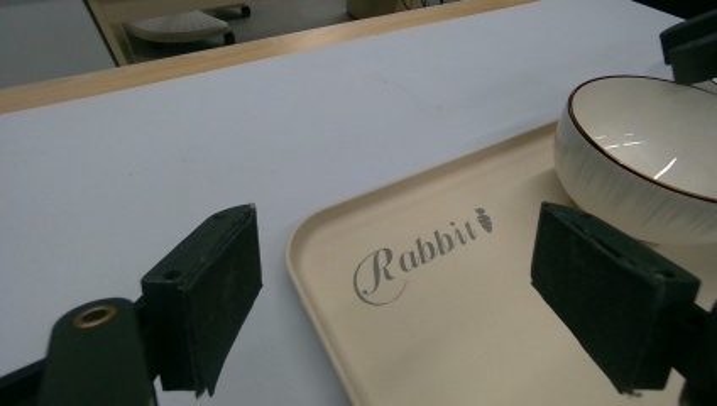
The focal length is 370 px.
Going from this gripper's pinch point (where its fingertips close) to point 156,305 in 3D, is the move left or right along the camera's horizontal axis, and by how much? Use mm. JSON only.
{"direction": "left", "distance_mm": 47}

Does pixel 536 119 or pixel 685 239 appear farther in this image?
pixel 536 119

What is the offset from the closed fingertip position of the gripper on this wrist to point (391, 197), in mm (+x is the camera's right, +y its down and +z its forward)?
(12, -12, 134)

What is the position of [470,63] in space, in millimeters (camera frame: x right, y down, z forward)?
(119, -148, 387)

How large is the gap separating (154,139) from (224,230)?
252mm

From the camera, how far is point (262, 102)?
330 millimetres

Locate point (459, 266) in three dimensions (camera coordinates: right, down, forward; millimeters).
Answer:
(58, 36, 212)

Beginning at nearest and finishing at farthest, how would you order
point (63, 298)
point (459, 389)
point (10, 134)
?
point (459, 389) < point (63, 298) < point (10, 134)

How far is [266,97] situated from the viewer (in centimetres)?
33.6

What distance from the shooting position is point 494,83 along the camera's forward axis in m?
0.358

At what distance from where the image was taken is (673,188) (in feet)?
0.559

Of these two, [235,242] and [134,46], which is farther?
[134,46]

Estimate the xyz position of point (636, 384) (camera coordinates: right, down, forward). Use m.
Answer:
(0.050, 0.033, 0.065)

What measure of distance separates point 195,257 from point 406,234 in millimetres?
167

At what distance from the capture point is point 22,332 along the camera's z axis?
0.184m

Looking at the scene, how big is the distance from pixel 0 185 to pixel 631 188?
39.4cm

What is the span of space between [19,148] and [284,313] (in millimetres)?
263

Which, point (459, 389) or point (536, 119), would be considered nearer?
point (459, 389)

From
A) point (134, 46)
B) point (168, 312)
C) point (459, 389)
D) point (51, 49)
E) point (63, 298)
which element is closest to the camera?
point (168, 312)

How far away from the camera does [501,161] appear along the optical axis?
27.5 centimetres

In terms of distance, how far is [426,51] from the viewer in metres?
0.404

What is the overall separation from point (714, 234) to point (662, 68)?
29.6 centimetres

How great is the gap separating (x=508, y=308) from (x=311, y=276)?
108 millimetres

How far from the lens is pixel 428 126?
1.013 feet

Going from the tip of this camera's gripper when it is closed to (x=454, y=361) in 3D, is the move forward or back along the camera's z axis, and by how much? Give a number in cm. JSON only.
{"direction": "forward", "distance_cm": 6.3}

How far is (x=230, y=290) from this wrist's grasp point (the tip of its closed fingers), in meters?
0.051

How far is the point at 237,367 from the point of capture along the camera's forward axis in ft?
0.569
